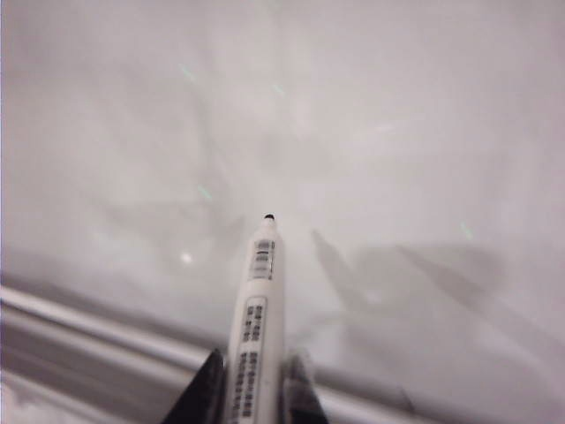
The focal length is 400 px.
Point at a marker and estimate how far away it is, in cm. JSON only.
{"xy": [257, 308], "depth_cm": 10.9}
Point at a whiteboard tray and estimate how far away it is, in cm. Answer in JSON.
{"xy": [79, 321], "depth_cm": 37.8}
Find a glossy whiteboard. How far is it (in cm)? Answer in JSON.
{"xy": [371, 115], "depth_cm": 21.2}
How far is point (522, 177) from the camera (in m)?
0.20
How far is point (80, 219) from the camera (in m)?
0.33
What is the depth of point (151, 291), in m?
0.34
